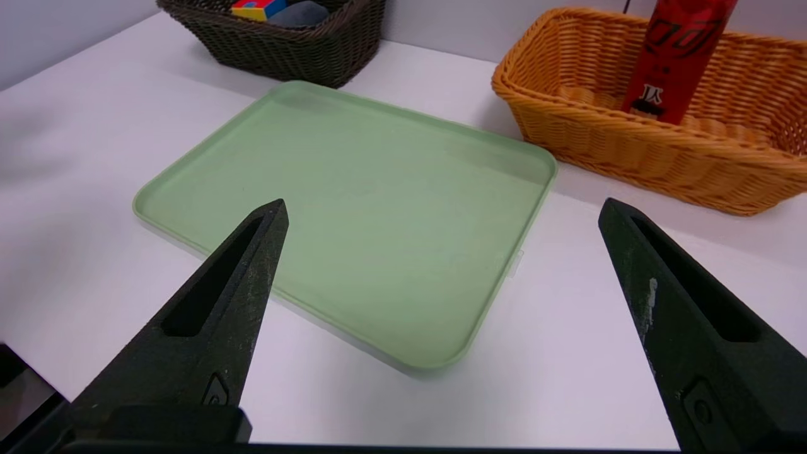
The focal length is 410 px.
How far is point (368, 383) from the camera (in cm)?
29.7
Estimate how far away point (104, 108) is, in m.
0.572
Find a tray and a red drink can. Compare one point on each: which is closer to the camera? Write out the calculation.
Tray: at (410, 190), depth ~ 41.5 cm
Red drink can: at (688, 21), depth ~ 32.4 cm
Depths: 32.4 < 41.5
Closer: red drink can
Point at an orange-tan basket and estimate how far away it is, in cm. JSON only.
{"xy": [724, 161], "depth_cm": 30.9}
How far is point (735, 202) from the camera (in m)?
0.345
